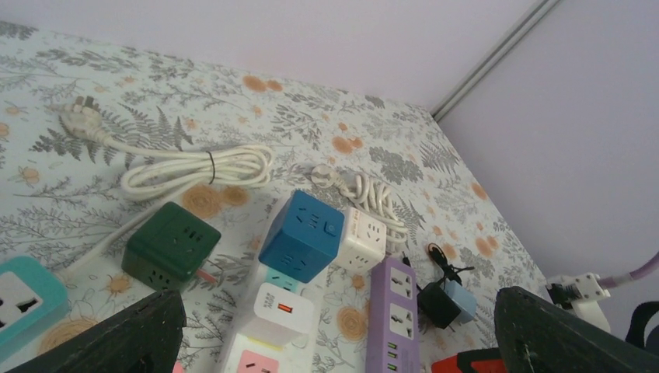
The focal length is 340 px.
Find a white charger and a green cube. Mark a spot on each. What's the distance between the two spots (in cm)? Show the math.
White charger: pixel (281, 311), depth: about 26.4 cm
Green cube: pixel (171, 245), depth: about 27.4 cm
Offset across the image: about 10.5 cm
Depth offset = 27.4 - 26.4 = 1.0 cm
Distance = sqrt(offset across the image^2 + depth offset^2) = sqrt(10.5^2 + 1.0^2) = 10.5 cm
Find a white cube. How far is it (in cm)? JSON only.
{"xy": [364, 237], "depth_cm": 39.4}
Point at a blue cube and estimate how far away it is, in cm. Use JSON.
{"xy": [303, 233], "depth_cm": 30.9}
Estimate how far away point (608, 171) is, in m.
0.637
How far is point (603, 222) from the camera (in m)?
0.643
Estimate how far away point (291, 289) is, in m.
0.338
